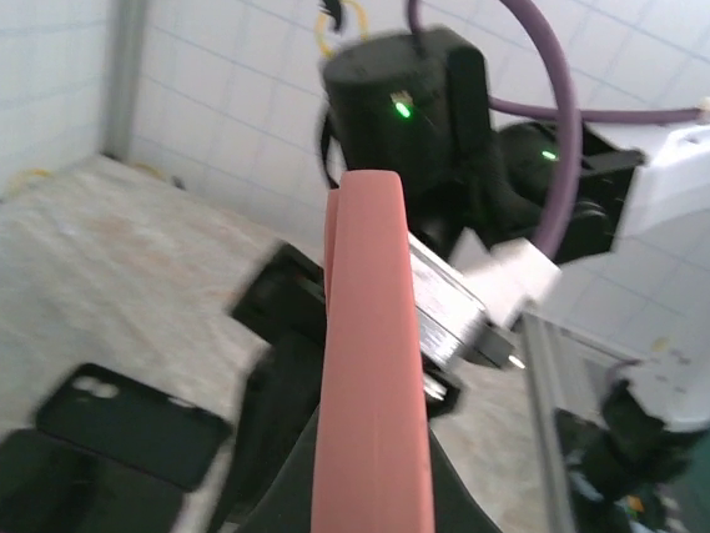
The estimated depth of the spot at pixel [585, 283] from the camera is 78.6 cm.
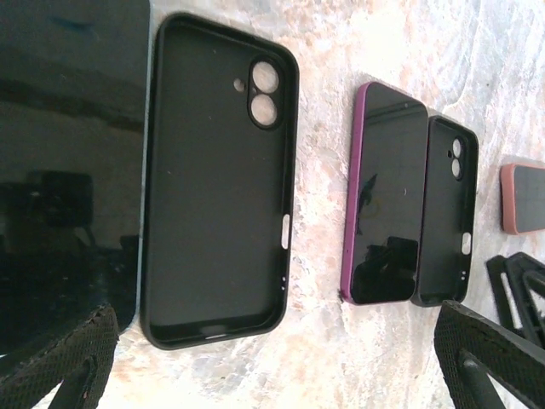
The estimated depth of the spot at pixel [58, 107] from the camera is 12.0 cm.
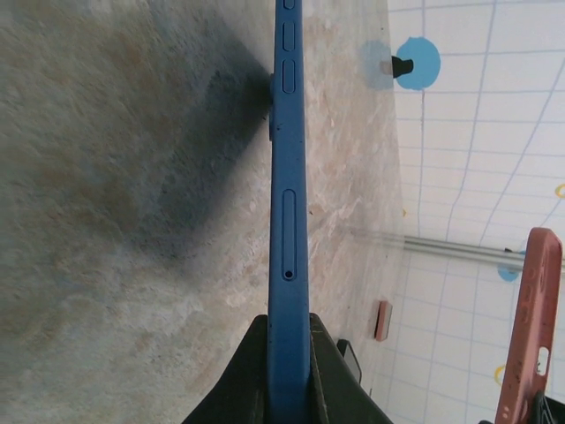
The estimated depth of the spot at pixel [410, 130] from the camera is 58.1 cm.
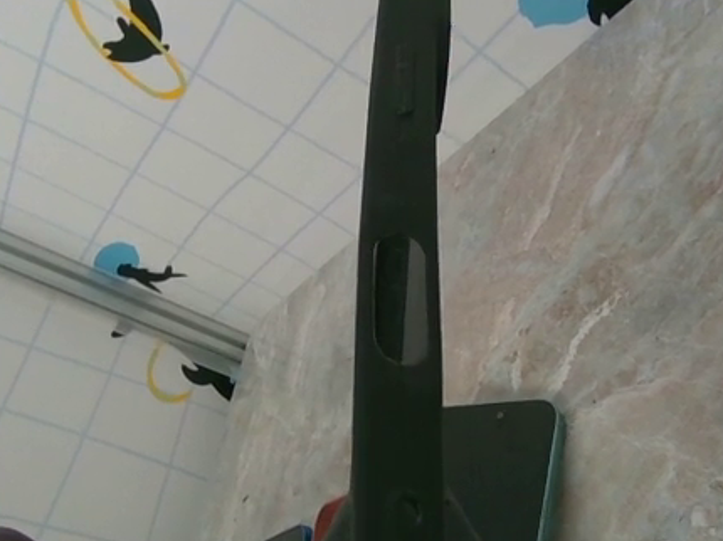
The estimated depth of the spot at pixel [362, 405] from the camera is 7.4 cm.
